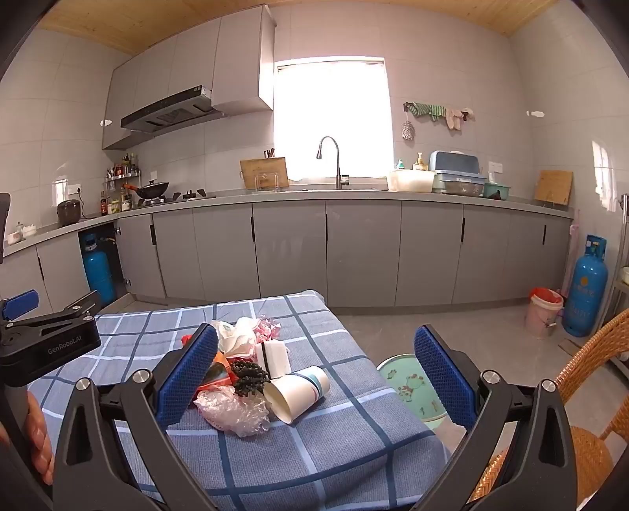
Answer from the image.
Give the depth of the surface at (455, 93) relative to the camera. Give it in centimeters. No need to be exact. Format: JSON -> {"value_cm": 145}
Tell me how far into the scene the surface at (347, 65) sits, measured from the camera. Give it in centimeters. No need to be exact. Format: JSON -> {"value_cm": 155}
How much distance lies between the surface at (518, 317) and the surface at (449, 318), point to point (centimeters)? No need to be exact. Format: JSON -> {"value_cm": 58}
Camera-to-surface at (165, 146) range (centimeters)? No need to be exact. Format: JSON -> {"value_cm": 184}
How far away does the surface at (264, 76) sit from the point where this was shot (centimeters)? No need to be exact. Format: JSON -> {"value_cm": 140}
